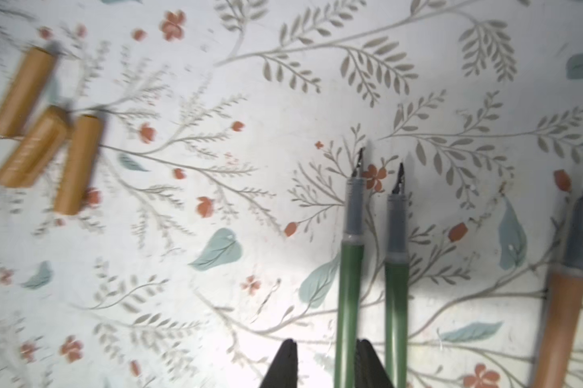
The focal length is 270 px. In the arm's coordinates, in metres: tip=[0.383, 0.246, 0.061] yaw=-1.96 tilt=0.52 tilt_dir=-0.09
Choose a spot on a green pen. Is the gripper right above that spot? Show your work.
Green pen: pixel (350, 270)
Going straight down, the gripper lands at: (344, 314)
Offset right in the picture ≈ 0.003 m
Offset up in the picture ≈ 0.021 m
Picture right, in the arm's axes = (cos(yaw), sin(yaw)) = (cos(-1.96), sin(-1.96)) = (-0.379, -0.925)
Picture up, in the arm's axes = (-sin(yaw), cos(yaw)) = (0.925, -0.379)
Move = offset right × picture right + offset up × picture up = 0.003 × (-0.379, -0.925) + 0.021 × (0.925, -0.379) = (0.018, -0.011) m
Goal = tip + move = (0.383, 0.246) + (0.018, -0.011) = (0.401, 0.235) m
Distance to move = √(0.018² + (-0.011)²) = 0.021 m
Lined up (within 0.02 m)? 0.021 ≥ 0.02, so no
